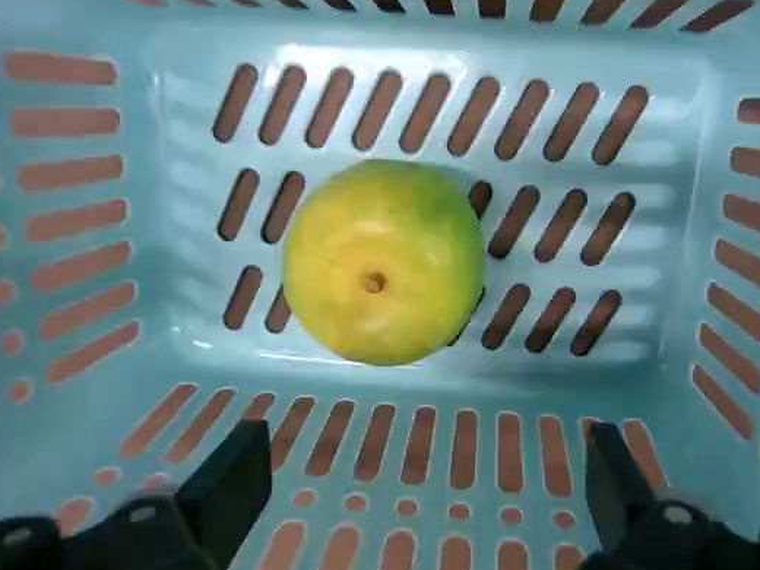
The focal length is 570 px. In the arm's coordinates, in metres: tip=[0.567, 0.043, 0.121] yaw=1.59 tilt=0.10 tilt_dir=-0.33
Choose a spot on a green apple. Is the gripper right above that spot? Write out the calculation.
Green apple: at (383, 259)
Spot straight below the gripper: (448, 345)
Error right in the picture ~ -0.022 m
Error up in the picture ~ 0.036 m
Picture right, in the arm's axes = (cos(yaw), sin(yaw)) = (cos(1.59), sin(1.59)) = (-0.019, 1.000)
Picture up, in the arm's axes = (-sin(yaw), cos(yaw)) = (-1.000, -0.019)
Move = error right * picture right + error up * picture up = -0.022 * (-0.019, 1.000) + 0.036 * (-1.000, -0.019) = (-0.036, -0.023) m
New position = tip + move = (0.567, 0.043) + (-0.036, -0.023) = (0.531, 0.020) m
Length of the move = sqrt((-0.036)**2 + (-0.023)**2) = 0.043 m
Lined up (within 0.02 m)? 0.043 >= 0.02, so no
